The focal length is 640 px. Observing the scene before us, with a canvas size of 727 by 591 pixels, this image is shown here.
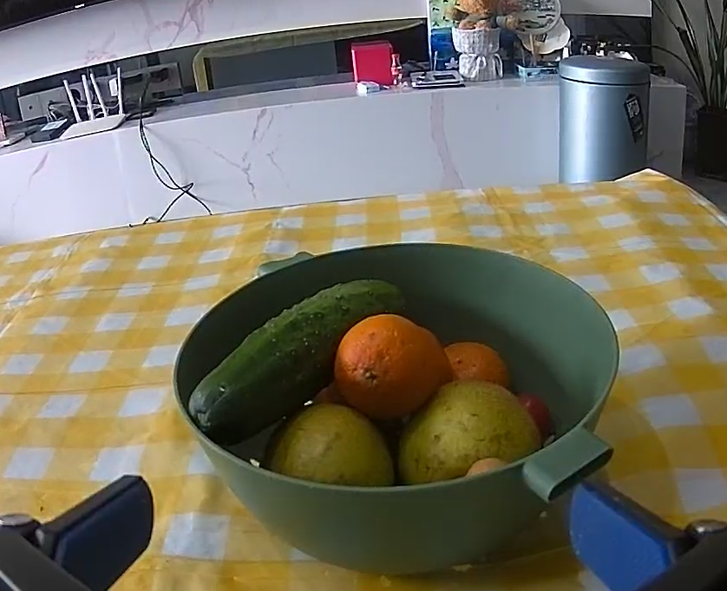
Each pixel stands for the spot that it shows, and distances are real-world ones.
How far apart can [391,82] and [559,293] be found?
164.2 cm

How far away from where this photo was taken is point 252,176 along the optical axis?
1845mm

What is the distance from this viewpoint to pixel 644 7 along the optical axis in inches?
72.80

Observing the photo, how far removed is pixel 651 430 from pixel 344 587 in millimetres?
181

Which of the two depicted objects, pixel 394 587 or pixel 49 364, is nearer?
pixel 394 587

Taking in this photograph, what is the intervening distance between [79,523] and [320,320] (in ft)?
0.661

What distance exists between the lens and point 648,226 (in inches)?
21.70

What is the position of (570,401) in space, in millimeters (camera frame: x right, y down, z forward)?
(101, 51, 305)

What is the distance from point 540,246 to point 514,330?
21.4 centimetres

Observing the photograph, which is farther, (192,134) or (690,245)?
(192,134)

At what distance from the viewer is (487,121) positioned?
178.4cm

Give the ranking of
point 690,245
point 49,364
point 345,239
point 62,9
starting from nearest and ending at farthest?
point 49,364 < point 690,245 < point 345,239 < point 62,9

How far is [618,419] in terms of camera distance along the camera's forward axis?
0.331m

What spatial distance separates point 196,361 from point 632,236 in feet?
1.326

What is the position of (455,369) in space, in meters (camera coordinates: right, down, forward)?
(0.048, 0.038, 0.336)

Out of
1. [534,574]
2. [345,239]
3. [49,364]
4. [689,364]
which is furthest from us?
[345,239]

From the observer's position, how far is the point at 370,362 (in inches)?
10.56

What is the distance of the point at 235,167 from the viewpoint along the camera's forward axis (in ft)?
6.018

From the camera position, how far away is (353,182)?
73.30 inches

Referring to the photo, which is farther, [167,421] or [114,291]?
[114,291]

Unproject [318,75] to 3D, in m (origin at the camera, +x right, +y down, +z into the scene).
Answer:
(-0.141, -0.699, 1.983)

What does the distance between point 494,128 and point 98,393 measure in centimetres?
158.4

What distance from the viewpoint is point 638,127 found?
1.544 metres
